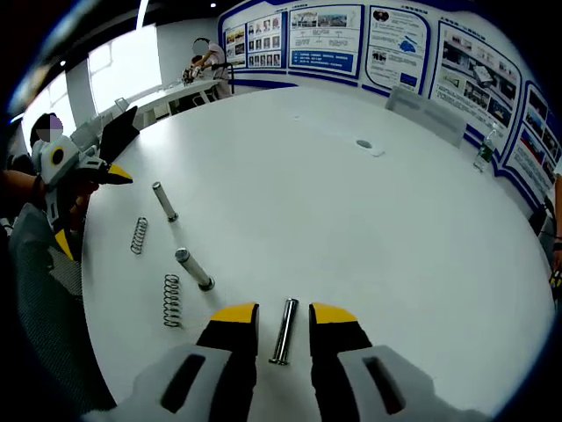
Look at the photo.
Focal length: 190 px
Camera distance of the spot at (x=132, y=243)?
7.2in.
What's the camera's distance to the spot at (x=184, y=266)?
4.9in.
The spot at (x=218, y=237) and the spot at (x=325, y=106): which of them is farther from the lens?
The spot at (x=325, y=106).
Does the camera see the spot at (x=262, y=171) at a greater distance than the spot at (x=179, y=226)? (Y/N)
Y.
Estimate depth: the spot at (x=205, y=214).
8.8in.
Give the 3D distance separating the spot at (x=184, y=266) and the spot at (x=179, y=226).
4.3in.
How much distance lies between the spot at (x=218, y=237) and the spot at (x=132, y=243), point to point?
5.1in.
